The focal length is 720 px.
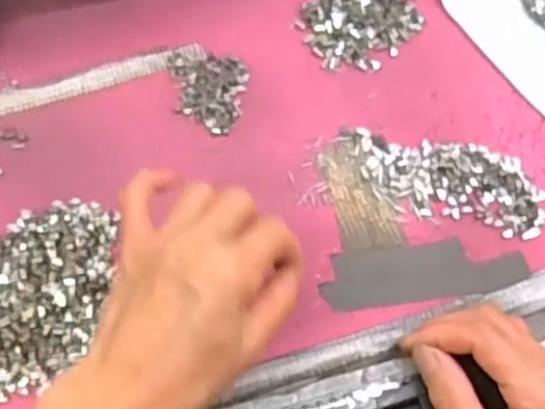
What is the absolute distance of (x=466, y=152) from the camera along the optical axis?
0.454 meters

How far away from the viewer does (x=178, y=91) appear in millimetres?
475

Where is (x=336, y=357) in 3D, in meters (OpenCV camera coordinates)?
(0.037, 0.086, 0.409)

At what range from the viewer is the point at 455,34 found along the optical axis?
0.497 m

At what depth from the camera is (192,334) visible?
31.7 centimetres

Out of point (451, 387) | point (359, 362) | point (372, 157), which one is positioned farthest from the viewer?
point (372, 157)

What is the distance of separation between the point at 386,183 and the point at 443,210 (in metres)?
0.039

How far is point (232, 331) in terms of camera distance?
0.327 m

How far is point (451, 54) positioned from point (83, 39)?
254 mm

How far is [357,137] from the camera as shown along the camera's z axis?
1.517 ft

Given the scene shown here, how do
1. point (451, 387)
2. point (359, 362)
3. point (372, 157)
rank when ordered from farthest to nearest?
point (372, 157), point (359, 362), point (451, 387)

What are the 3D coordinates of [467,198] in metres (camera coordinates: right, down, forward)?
(0.121, -0.004, 0.444)

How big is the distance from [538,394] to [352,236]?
144mm

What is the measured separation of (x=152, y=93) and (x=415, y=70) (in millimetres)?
179

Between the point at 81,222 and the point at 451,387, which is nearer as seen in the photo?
the point at 451,387

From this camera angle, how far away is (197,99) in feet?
1.548

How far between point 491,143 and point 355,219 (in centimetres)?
10.6

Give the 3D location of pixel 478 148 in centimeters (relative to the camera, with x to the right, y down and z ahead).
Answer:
(13.1, -3.6, 45.4)

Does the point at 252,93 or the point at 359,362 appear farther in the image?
the point at 252,93

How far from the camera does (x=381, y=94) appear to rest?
0.479 m

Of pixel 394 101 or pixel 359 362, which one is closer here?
pixel 359 362

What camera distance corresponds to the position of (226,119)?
46.7 cm

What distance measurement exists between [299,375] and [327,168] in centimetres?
13.0
